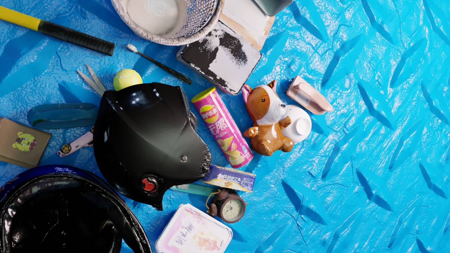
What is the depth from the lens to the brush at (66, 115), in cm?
69.1
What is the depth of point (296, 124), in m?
0.883
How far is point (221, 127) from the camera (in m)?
0.793
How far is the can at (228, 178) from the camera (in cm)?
84.5
